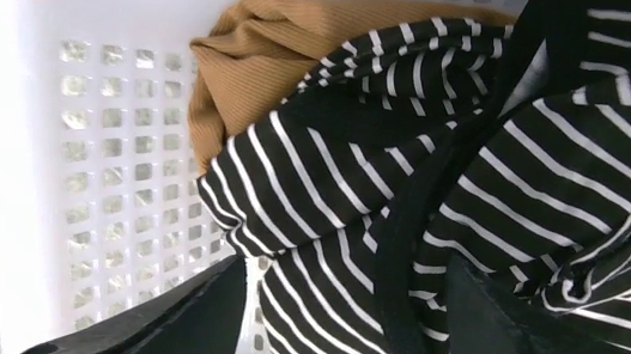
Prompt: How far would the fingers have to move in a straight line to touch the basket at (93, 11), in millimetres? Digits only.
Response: 111

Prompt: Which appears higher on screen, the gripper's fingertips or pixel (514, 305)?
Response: the gripper's fingertips

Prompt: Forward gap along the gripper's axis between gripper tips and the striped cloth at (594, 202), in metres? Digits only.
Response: 0.006

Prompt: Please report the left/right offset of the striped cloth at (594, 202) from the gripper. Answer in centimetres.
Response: 7.1 right

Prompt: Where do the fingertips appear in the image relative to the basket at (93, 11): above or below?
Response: below

